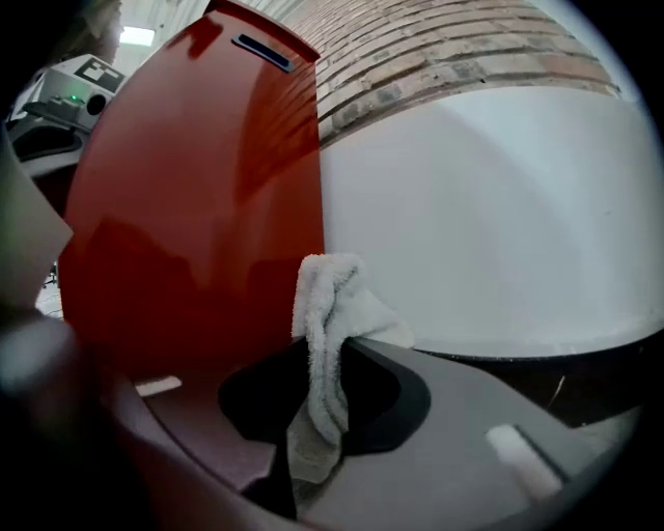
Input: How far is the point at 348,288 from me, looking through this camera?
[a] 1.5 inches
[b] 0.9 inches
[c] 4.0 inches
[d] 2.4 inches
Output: c
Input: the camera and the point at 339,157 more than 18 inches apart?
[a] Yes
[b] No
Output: b
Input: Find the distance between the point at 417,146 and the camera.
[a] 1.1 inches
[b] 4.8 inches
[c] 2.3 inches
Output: b
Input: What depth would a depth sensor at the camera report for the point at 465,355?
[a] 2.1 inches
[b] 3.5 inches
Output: b
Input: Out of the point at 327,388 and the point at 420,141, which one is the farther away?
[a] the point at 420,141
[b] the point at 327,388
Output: a
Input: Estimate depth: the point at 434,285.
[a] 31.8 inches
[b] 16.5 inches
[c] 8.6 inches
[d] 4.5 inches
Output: d
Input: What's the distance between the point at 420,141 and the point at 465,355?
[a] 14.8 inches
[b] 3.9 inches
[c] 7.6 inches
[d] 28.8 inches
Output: c
